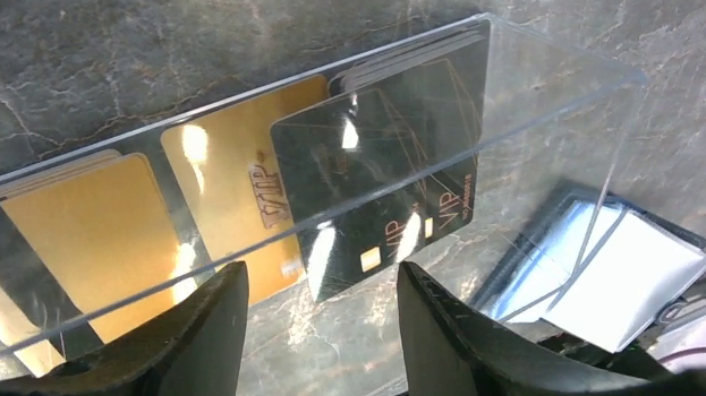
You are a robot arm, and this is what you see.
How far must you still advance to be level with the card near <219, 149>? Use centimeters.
Around 3.0 cm

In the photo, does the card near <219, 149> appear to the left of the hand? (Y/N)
Y

